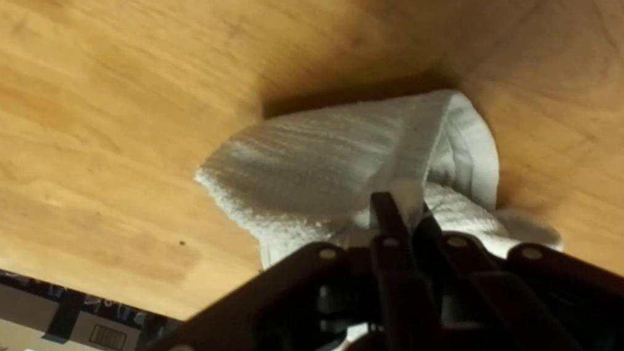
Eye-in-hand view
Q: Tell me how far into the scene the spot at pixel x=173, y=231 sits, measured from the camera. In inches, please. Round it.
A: 13
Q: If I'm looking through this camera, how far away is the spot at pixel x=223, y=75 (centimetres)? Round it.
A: 21
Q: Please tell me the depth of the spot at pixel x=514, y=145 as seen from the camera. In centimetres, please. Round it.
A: 23
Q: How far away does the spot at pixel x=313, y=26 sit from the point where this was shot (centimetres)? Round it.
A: 19
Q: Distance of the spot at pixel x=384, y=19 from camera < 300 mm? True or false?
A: true
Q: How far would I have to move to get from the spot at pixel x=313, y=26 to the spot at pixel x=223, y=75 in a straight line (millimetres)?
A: 51
